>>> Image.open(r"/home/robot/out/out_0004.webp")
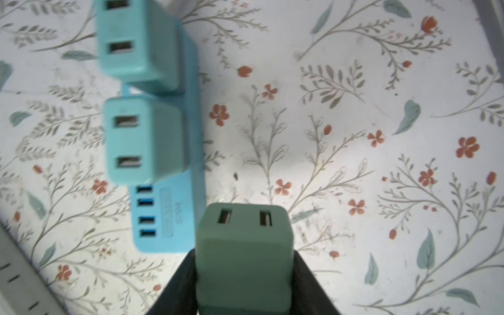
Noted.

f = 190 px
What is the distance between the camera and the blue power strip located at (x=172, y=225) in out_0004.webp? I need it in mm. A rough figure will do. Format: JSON {"answer_mm": 137}
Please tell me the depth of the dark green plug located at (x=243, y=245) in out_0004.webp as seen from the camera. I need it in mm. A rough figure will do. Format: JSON {"answer_mm": 74}
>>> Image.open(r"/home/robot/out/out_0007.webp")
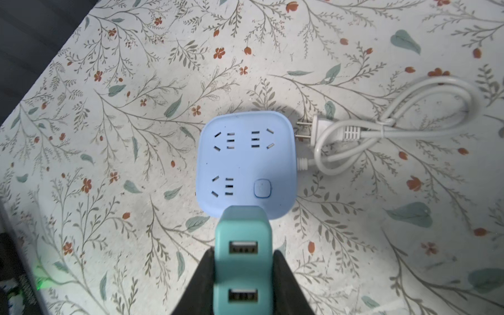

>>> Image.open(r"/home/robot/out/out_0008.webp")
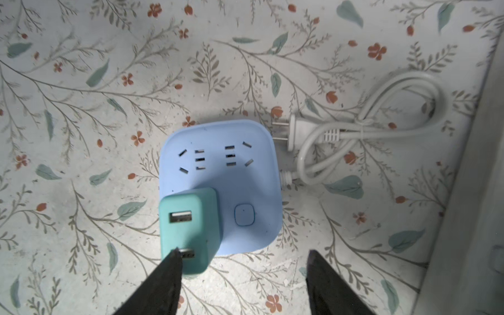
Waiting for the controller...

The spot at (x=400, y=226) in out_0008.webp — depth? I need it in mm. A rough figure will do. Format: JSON {"answer_mm": 167}
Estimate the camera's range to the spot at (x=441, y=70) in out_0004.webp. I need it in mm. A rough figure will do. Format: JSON {"answer_mm": 150}
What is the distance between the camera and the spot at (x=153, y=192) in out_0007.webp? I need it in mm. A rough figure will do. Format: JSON {"answer_mm": 228}
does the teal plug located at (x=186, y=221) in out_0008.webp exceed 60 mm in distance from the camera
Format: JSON {"answer": true}
